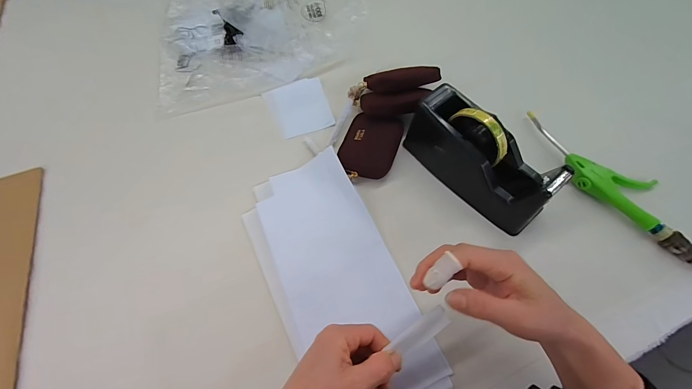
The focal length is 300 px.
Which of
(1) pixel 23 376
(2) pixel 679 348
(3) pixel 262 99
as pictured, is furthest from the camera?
(2) pixel 679 348

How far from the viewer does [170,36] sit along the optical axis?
589 mm

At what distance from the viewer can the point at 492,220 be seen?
405 mm

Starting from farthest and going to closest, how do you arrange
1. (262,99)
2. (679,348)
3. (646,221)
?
(679,348) > (262,99) > (646,221)

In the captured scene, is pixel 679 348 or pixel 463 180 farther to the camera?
pixel 679 348

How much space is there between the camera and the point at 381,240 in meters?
0.40

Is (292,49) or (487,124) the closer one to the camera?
(487,124)

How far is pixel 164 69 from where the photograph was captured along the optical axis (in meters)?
0.55

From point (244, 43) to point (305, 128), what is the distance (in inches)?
8.39

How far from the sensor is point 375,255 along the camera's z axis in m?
0.38

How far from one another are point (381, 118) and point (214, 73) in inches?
12.44

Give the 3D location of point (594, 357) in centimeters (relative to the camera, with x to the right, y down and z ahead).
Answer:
(20.2, 13.3, 24.6)

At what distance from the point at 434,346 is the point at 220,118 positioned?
1.547 ft

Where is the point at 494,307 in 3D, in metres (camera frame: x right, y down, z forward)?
(0.117, 0.089, 0.237)

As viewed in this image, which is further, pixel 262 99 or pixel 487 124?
pixel 262 99

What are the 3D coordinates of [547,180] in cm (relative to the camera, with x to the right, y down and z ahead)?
(22.4, -1.5, 33.6)

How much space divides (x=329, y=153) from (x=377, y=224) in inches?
4.78

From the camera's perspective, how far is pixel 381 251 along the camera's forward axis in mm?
388

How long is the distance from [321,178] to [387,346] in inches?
9.14

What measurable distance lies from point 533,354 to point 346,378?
20.8cm

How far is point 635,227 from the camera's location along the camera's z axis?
1.279 ft

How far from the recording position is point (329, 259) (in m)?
0.39

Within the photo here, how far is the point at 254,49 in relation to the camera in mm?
551
